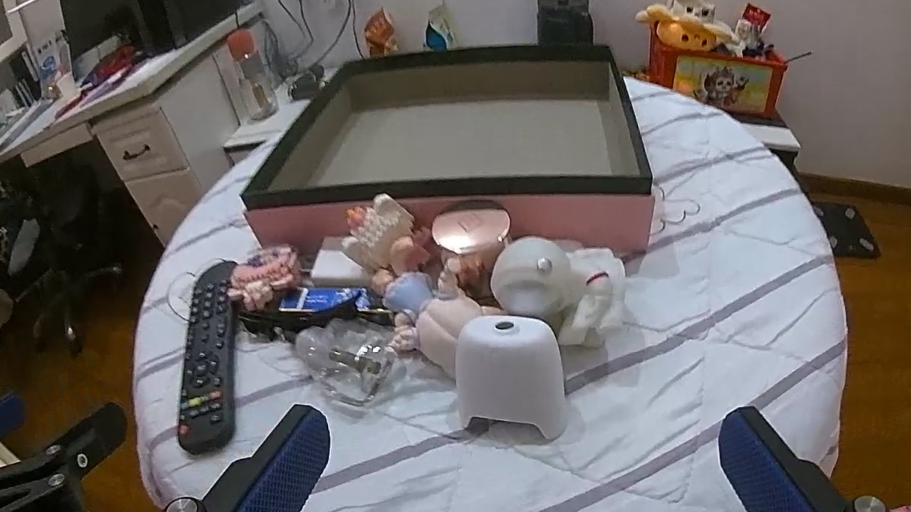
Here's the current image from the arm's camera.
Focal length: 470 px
Someone behind the camera has a finger on the rose-gold round lid. Should I tell them to slide it right or left to reach the black remote? Answer: left
Would sliding the black remote a little rightward in the image bring it nearer to the rose-gold round lid? Answer: yes
Were the photo printed and hung upside down on a wall, which of the black remote or the rose-gold round lid would be seen nearer the ceiling? Answer: the black remote
Measuring distance in pixels from the image's bottom edge, which of the rose-gold round lid or the black remote is farther? Answer: the rose-gold round lid
